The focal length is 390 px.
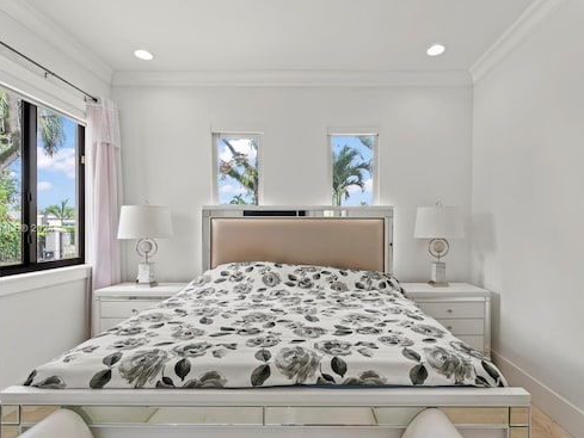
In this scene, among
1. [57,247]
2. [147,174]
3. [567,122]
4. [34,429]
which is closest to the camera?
[34,429]

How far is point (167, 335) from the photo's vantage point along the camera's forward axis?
5.47 feet

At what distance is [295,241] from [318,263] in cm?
27

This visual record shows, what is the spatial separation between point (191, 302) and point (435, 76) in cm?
284

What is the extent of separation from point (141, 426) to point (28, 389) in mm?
407

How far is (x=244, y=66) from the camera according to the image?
11.1 ft

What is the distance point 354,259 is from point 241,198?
1174 millimetres

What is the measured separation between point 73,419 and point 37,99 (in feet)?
7.48

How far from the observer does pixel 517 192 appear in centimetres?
279

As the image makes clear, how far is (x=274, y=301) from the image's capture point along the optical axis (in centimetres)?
253

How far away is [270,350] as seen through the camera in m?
1.49

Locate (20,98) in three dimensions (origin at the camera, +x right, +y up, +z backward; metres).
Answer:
(-1.78, 0.79, -2.53)

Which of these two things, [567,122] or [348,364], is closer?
[348,364]

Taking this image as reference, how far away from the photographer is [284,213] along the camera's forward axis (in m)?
3.49

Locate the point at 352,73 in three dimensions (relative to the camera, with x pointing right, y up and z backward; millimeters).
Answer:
(535, 1286, -3491)

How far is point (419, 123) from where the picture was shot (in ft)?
11.7

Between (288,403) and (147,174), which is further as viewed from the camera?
(147,174)

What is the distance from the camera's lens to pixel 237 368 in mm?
1372

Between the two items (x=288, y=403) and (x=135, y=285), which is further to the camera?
(x=135, y=285)

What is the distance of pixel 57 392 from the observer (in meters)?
1.28

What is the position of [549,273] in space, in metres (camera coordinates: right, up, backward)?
(1.58, -0.34, -2.42)

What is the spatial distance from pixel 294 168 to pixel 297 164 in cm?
5

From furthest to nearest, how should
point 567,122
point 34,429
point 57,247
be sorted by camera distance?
point 57,247 → point 567,122 → point 34,429
